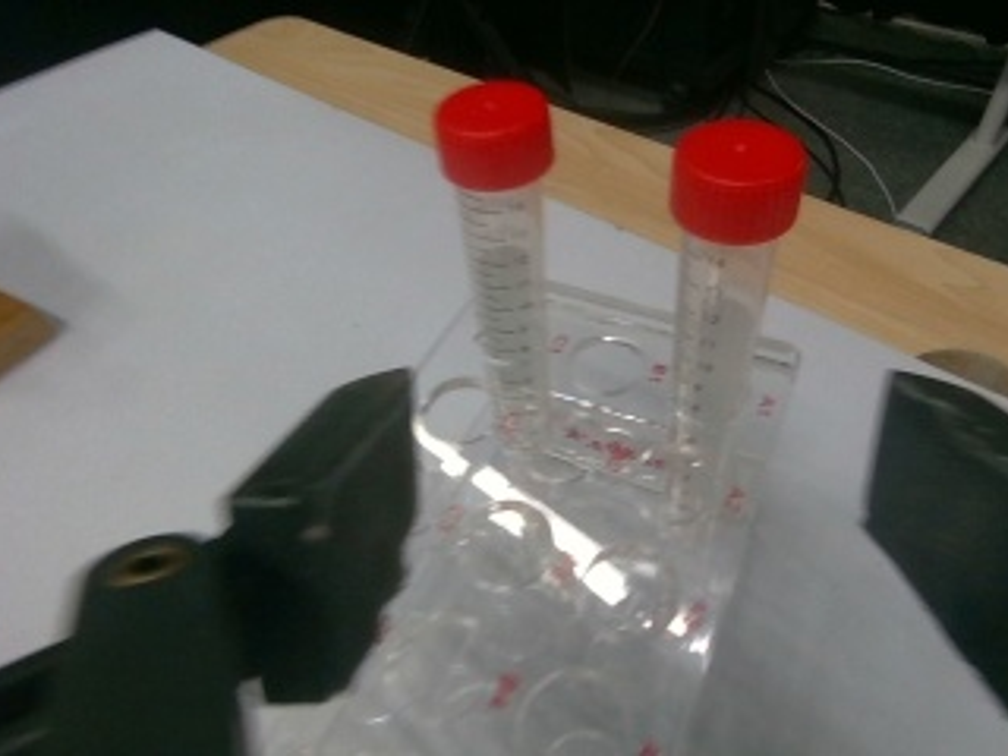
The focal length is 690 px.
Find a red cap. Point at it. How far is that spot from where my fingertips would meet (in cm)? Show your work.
Where the fingertips would meet: pixel (629, 417), depth ≈ 11.2 cm
Red cap: pixel (741, 162), depth ≈ 10.4 cm
Ahead = object depth − fingertip depth = 10.4 − 11.2 = -0.8 cm
Right of the fingertips ≈ 1.6 cm
Down from the fingertips ≈ -3.9 cm
Distance = √(ahead² + right² + down²) = √((-0.8)² + 1.6² + (-3.9)²) = 4.3 cm
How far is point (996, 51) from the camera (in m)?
1.677
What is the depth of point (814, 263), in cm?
30.9
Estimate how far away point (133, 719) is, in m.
0.044
